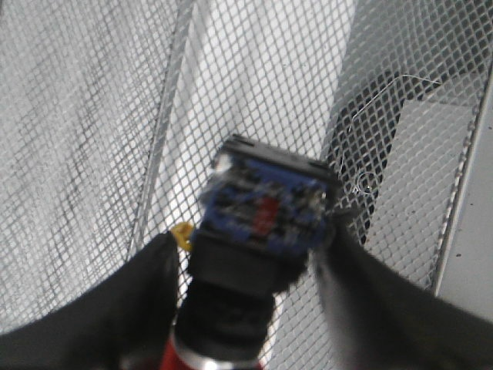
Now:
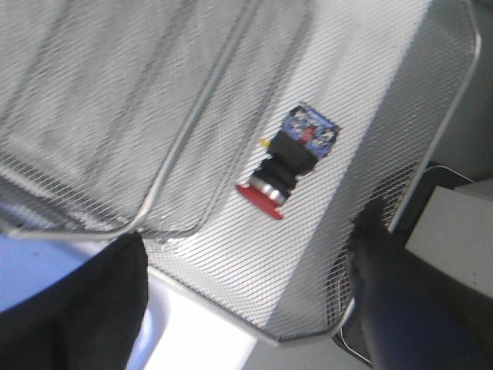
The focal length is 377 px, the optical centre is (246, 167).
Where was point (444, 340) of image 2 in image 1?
on the gripper
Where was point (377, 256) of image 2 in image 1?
on the gripper
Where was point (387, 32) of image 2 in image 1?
out of view
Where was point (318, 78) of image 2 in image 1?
[234, 33]
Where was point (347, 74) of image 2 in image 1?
[277, 15]
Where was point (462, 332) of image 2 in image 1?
on the gripper
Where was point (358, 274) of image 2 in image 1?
on the gripper
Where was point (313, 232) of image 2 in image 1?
hidden
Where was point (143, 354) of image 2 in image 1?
out of view
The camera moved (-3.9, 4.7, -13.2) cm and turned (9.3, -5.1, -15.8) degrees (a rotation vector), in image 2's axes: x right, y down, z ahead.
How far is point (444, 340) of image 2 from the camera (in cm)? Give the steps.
Same point in image 1: it moves with the camera, so can't triangulate
Estimated depth ≈ 6.7 cm
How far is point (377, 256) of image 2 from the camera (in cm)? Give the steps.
Same point in image 1: it moves with the camera, so can't triangulate
Estimated depth ≈ 9.3 cm
